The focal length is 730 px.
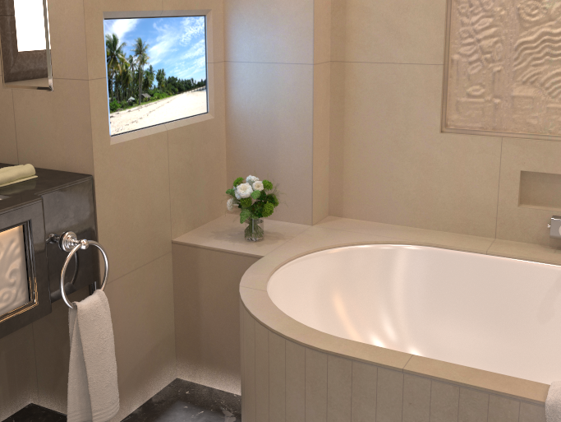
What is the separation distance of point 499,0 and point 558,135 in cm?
49

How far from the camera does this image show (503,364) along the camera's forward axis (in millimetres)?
2392

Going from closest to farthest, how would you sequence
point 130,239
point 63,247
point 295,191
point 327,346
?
point 327,346 < point 63,247 < point 130,239 < point 295,191

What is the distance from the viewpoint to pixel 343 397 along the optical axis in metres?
1.78

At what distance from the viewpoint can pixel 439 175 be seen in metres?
2.63

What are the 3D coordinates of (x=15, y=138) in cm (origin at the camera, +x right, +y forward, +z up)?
(-84, 228, 23)

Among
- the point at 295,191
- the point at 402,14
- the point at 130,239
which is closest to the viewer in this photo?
the point at 130,239

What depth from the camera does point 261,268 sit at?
90.8 inches

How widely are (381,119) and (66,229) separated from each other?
3.98ft

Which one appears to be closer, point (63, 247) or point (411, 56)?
point (63, 247)

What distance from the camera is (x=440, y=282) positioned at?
8.27ft

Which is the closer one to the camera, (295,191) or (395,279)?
(395,279)

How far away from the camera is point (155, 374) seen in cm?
260

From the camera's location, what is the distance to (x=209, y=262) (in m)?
2.53

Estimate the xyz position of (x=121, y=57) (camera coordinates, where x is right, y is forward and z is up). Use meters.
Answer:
(-0.50, 2.23, 0.48)

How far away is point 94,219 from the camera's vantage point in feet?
7.17

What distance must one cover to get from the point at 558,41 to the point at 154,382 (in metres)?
1.79

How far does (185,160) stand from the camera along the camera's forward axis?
259 cm

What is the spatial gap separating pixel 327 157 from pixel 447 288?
67 centimetres

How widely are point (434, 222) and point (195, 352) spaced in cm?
99

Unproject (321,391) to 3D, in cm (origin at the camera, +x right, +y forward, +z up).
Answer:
(10, 181, -44)

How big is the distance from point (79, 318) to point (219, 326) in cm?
63

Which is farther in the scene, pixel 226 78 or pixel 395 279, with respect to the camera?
pixel 226 78
